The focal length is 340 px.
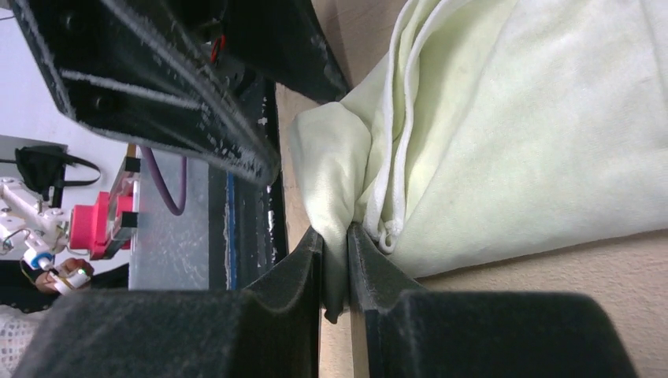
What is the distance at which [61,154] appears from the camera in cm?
234.8

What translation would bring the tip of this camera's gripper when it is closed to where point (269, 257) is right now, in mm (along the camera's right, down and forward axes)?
(-45, 26, 74)

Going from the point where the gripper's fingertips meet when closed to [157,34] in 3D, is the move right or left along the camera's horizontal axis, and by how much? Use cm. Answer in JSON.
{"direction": "left", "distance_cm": 5.3}

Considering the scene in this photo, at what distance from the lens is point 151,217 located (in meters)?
0.535

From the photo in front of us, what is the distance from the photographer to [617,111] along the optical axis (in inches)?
3.17

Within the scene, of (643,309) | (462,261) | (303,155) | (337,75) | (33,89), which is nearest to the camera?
(643,309)

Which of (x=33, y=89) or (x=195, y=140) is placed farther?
(x=33, y=89)

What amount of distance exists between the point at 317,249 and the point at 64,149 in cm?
300.6

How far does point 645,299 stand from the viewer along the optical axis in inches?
3.14

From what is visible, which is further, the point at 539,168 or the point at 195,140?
the point at 195,140

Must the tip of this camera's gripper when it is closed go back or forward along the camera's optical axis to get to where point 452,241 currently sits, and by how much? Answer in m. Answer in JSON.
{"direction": "back", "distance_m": 0.042}

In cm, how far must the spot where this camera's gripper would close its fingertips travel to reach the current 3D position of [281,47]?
9.4

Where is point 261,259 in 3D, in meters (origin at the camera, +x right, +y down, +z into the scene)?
(-0.053, 0.044, 0.232)

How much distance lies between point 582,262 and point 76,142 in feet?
10.045

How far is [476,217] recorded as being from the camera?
0.102m

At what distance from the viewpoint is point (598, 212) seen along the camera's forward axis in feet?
0.273

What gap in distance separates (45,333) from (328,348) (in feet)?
0.519

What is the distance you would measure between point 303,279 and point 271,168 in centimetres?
5.1

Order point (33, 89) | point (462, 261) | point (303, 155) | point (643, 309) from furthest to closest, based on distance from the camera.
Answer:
point (33, 89), point (303, 155), point (462, 261), point (643, 309)

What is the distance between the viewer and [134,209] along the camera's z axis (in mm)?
688

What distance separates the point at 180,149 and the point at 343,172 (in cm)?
6.3

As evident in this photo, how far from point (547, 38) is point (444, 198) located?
0.169 feet

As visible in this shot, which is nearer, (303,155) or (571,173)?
(571,173)

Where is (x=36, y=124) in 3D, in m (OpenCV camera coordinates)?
(-2.079, -0.485, 2.311)

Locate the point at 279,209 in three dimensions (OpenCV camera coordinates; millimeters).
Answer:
(-40, 10, 225)

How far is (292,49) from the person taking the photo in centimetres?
16.6

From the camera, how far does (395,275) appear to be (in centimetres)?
8.8
